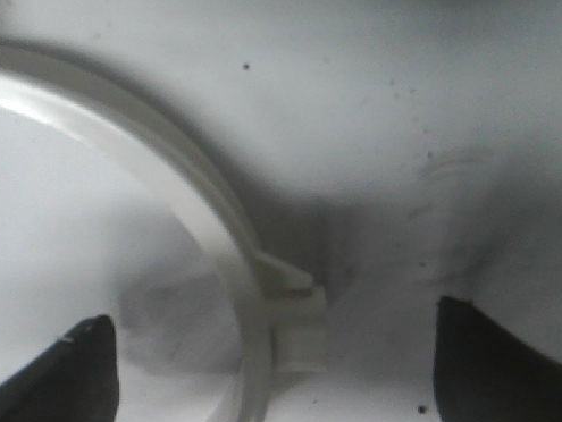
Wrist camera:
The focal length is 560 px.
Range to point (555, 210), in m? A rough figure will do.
0.13 m
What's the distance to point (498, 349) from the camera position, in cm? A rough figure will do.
9 cm
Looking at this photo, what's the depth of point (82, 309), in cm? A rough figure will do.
13 cm
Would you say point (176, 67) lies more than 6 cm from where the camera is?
yep
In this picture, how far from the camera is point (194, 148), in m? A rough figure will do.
0.11 m
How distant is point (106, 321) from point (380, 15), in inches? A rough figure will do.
3 in
